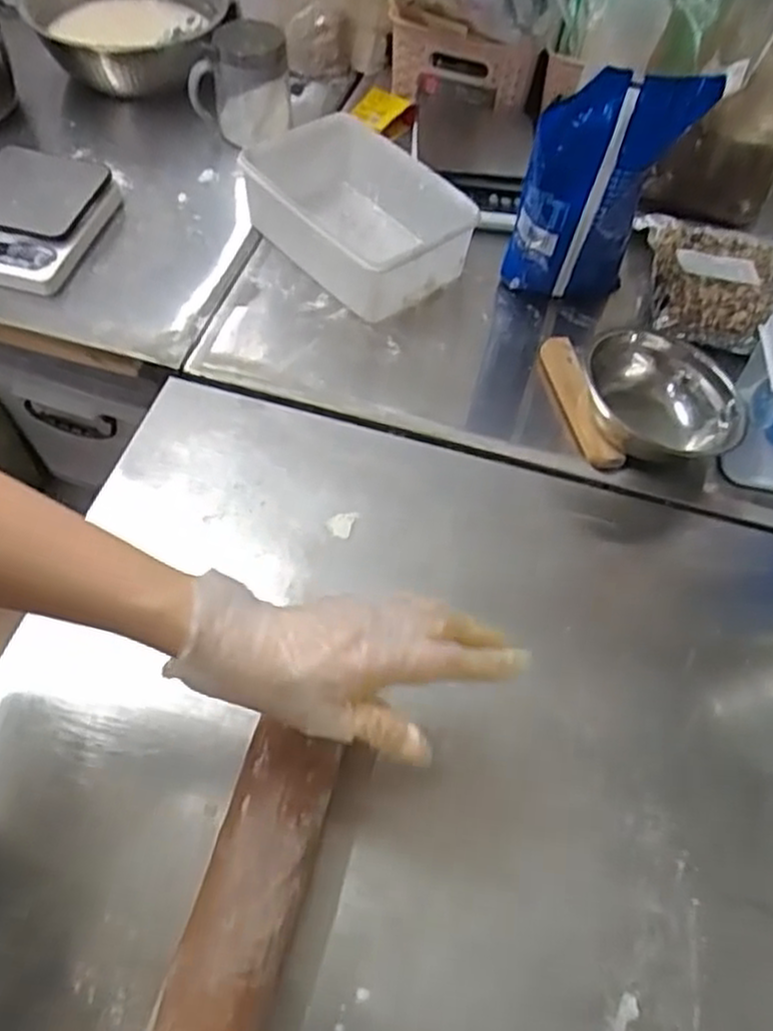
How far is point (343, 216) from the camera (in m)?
0.727
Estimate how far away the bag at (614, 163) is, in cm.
68.1
